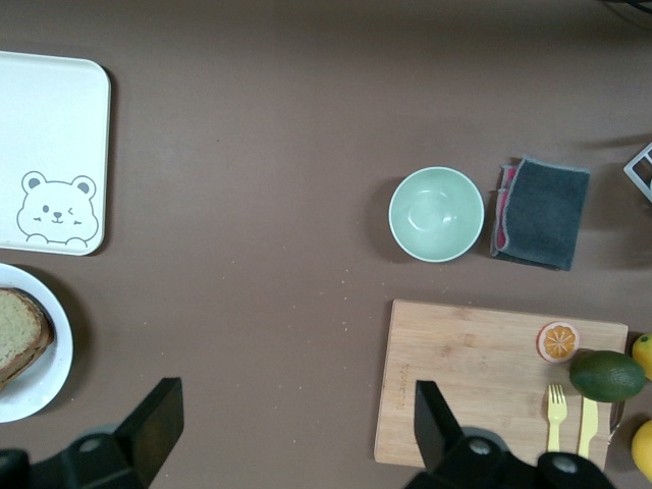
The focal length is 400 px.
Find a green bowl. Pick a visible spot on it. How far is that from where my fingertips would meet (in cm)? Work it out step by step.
Where the fingertips would meet: at (302, 389), depth ≈ 16.4 cm
Green bowl: at (435, 206), depth ≈ 53.2 cm
Ahead = object depth − fingertip depth = 53.2 − 16.4 = 36.8 cm
Right of the fingertips ≈ 15.5 cm
Down from the fingertips ≈ -11.4 cm
Straight-line distance = √(ahead² + right² + down²) = √(36.8² + 15.5² + (-11.4)²) = 41.5 cm
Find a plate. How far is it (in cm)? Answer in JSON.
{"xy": [35, 387], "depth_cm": 55.4}
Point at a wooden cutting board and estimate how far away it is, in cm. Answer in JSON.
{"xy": [479, 354], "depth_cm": 54.8}
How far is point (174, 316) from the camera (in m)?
0.566
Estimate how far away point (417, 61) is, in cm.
53.4
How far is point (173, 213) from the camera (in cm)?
55.4
